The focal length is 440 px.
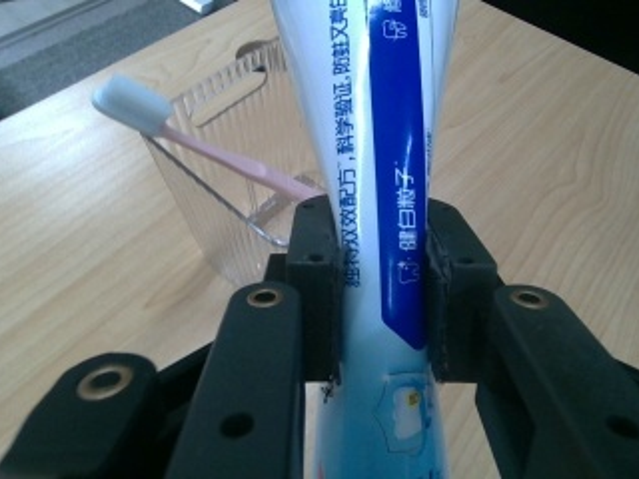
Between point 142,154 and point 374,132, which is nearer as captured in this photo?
point 374,132

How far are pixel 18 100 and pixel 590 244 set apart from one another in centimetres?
143.6

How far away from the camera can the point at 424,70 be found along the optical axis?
8.7 cm

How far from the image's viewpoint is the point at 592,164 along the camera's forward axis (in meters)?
0.351

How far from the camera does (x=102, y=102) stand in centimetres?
17.5

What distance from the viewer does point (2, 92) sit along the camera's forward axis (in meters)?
1.249

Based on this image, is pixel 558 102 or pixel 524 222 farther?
pixel 558 102

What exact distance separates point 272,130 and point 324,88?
199 millimetres

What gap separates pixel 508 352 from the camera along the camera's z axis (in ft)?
0.221

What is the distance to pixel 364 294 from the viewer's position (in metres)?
0.088

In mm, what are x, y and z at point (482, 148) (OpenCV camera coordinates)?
(137, -76, 356)

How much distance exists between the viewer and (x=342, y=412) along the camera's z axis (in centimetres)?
8.6

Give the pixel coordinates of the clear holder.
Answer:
(222,170)

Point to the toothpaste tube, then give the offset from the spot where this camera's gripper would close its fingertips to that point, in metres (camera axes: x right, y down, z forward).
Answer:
(392, 200), offset (-0.002, -0.010, -0.023)

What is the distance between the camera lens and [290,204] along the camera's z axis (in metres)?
0.318

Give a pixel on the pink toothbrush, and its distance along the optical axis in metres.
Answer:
[200, 150], 0.210 metres

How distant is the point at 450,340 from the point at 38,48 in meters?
1.649

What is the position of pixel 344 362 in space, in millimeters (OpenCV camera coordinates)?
(5, 25, 88)

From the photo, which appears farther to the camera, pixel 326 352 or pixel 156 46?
pixel 156 46

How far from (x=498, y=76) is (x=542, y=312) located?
40.0 cm
